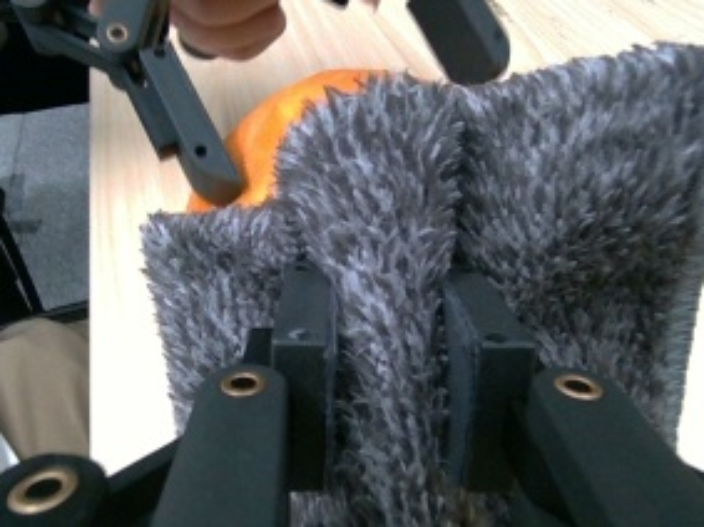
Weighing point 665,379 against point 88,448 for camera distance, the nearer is point 665,379.
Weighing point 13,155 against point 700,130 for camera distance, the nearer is point 700,130.
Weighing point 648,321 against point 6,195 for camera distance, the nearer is point 648,321.
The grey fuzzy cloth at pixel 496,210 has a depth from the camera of 4 in.
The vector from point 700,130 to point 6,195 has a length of 62 in.
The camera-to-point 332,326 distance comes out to 3 in.
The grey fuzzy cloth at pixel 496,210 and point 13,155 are 66 in apart.
